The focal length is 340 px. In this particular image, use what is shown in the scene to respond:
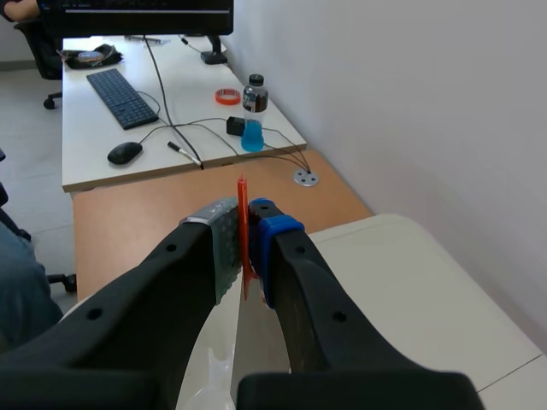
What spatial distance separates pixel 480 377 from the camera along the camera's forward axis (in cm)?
38.5

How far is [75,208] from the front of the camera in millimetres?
788

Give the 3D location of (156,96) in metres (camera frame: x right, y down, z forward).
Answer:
(-0.431, -0.377, 1.179)

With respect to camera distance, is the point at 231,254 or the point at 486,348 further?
the point at 486,348

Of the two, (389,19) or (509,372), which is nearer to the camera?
(509,372)

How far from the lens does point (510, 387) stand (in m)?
0.38

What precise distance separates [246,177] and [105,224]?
374 millimetres

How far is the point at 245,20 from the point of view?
4.329 ft

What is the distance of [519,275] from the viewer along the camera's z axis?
1.857ft

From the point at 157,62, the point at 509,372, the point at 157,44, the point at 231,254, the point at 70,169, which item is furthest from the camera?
the point at 157,44

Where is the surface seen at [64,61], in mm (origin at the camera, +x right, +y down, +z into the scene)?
(-823, -544, 1268)

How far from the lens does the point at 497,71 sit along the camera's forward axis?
0.52m

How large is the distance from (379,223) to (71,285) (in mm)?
1296

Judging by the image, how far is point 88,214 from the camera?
0.78 metres

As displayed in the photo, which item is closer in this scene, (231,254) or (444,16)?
(231,254)

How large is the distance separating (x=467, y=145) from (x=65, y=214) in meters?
1.75

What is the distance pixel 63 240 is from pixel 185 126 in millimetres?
935

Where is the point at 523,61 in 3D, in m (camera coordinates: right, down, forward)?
(0.361, -0.209, 0.485)

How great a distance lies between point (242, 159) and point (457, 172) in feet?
1.91

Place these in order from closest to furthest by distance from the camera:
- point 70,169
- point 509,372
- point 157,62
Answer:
point 509,372 → point 70,169 → point 157,62

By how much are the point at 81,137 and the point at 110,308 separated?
1.08m

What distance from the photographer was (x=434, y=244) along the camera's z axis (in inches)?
20.77

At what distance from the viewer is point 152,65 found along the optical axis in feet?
4.46
